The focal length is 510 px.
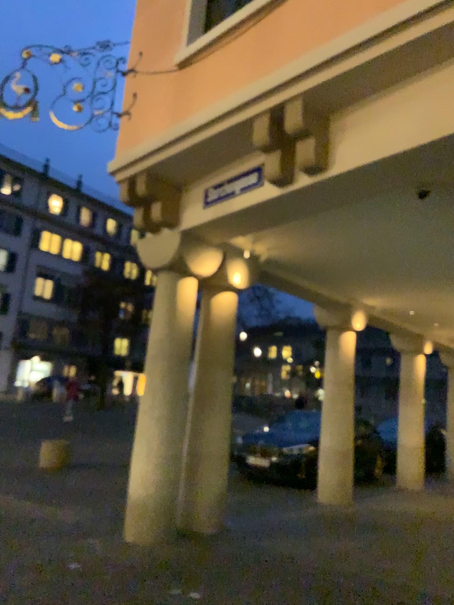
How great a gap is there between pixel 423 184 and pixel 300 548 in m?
3.42

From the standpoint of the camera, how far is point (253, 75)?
3.90 metres

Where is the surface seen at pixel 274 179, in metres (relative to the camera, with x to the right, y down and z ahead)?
(0.37, -0.90, 3.96)

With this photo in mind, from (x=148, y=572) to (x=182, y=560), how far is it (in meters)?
0.45

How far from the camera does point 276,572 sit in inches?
163

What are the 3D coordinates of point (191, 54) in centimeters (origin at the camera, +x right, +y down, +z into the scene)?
(-32, -224, 474)

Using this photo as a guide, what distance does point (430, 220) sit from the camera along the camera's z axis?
177 inches

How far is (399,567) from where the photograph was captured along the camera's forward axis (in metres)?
4.40

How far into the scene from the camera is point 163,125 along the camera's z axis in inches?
190

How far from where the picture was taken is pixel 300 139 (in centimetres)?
371

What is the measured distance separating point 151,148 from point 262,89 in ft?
4.87

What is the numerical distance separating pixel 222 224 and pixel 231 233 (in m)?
0.17

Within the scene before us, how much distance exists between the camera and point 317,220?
452cm

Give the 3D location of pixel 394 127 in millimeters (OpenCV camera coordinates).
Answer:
(1089, -1087, 3301)

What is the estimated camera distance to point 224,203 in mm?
4598

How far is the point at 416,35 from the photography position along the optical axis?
2.93 meters

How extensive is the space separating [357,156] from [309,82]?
1.91 ft
